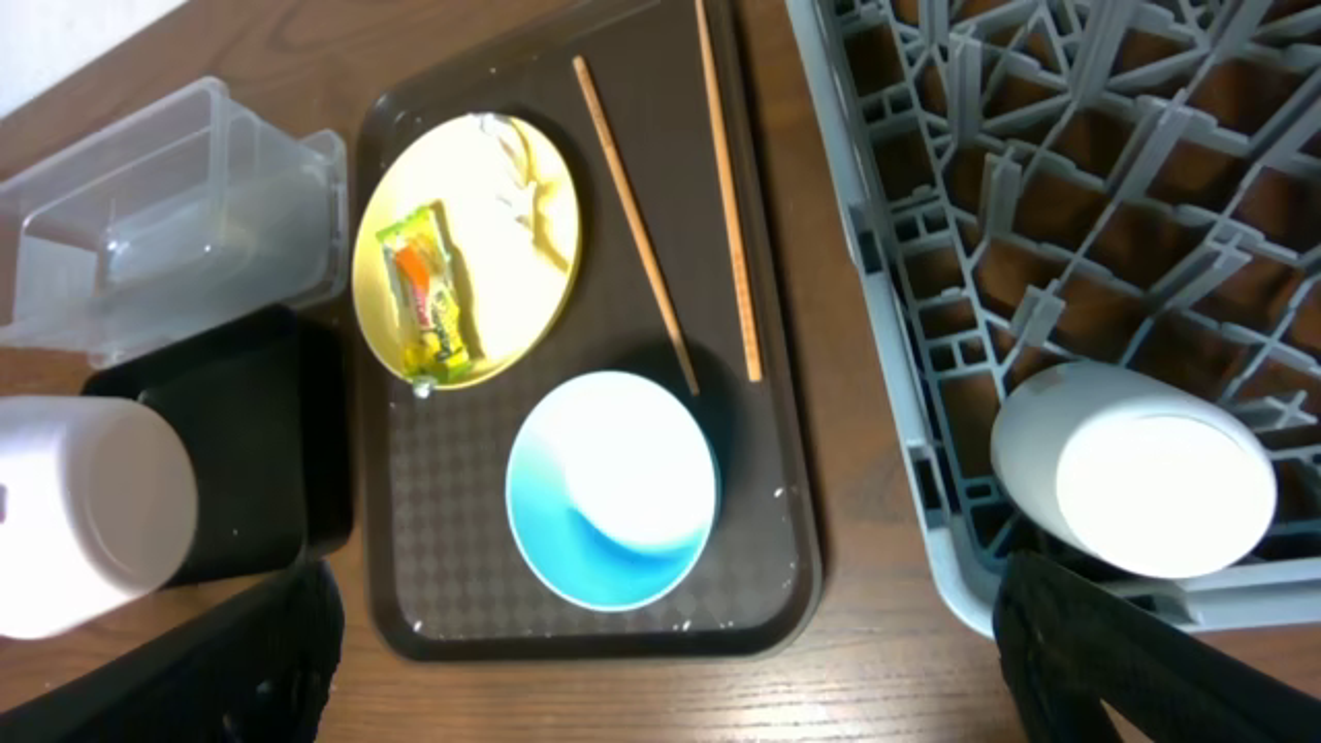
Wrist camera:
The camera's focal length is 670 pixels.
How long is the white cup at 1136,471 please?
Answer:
Roughly 9.6 centimeters.
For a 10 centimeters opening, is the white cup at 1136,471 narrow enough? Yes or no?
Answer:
Yes.
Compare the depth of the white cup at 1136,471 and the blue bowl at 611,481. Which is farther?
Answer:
The blue bowl.
